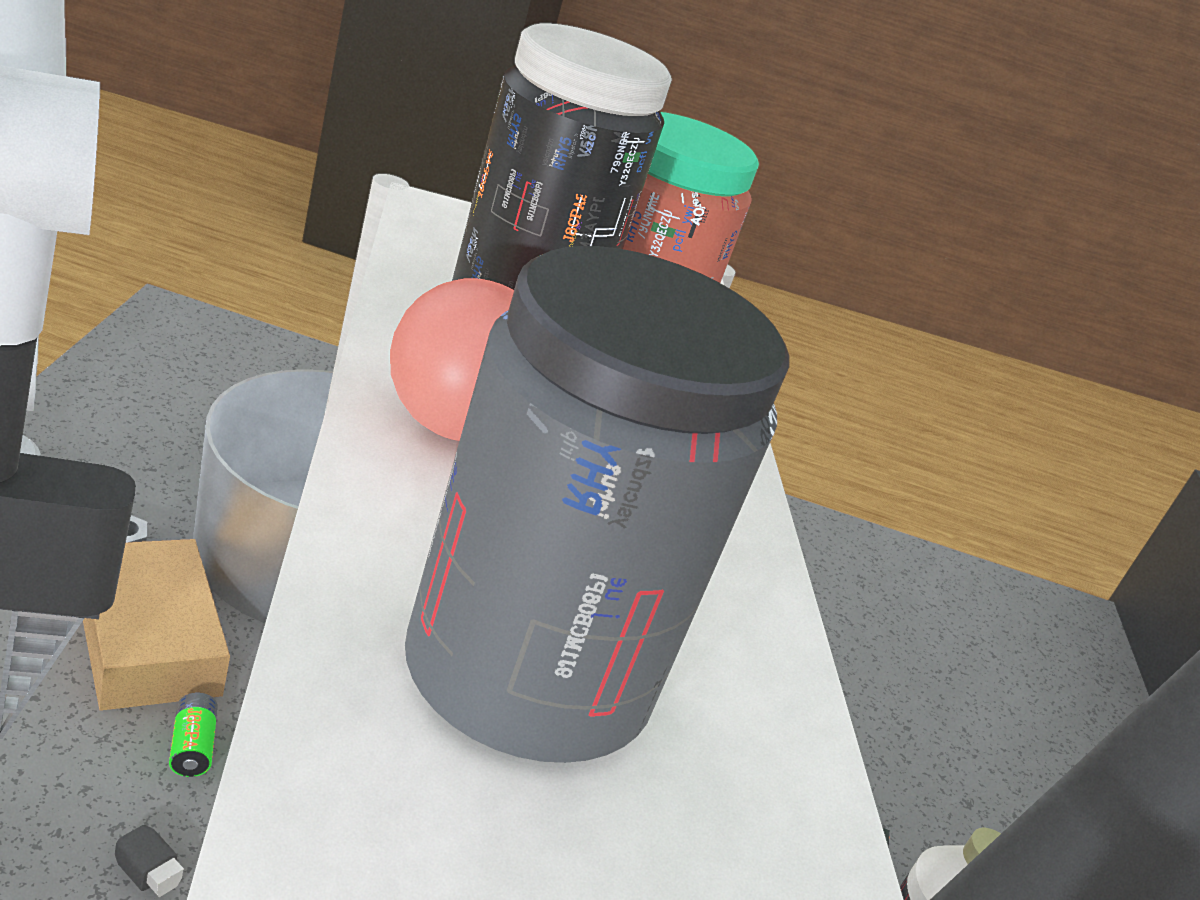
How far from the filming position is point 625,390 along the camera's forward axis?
296 mm

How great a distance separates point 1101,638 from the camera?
4.103ft

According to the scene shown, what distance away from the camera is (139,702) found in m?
0.82

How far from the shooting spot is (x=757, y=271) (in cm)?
348.7

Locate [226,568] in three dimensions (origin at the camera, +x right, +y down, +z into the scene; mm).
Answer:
(-279, 89, 916)

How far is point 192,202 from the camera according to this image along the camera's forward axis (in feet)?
9.48

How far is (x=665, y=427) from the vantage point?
0.988ft

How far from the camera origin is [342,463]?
0.46 metres

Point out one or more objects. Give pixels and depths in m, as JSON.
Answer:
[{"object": "box", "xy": [158, 630], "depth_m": 0.832}, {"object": "plug", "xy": [148, 860], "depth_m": 0.710}]

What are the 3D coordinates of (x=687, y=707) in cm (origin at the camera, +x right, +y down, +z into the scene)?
(2.9, 8.5, 40.5)

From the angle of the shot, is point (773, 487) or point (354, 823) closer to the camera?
point (354, 823)

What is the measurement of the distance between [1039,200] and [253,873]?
3393 mm

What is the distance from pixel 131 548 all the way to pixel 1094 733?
841 mm

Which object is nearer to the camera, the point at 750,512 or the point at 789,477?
the point at 750,512

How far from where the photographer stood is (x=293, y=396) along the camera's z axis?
3.354 ft

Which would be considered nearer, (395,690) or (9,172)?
(395,690)

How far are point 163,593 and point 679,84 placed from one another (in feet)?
8.65

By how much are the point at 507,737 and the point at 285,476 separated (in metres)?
0.76
